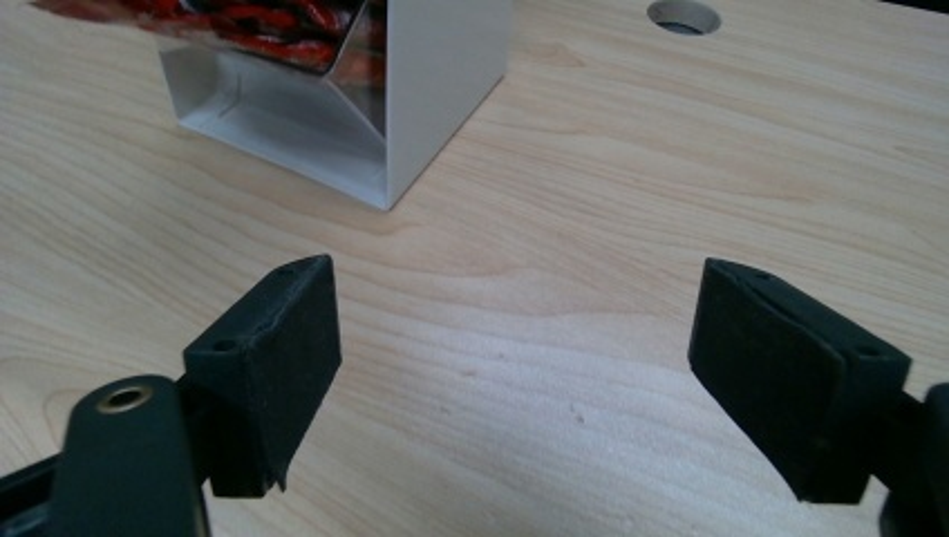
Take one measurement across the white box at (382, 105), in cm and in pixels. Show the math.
Real size ≈ 15.4 cm
Edge pixels: (211, 136), (494, 86)
Size in the image = sqrt((494 - 211)^2 + (136 - 86)^2) = 287 px
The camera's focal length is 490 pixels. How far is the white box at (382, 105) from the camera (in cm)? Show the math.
Distance from the camera = focal length * real size / size in the image = 490 * 15.4 / 287 = 26.3 cm
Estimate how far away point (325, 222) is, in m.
0.222
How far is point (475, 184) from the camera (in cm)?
23.7
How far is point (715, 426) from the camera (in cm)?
17.0
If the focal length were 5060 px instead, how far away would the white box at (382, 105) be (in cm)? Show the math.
Distance from the camera = focal length * real size / size in the image = 5060 * 15.4 / 287 = 271.5 cm
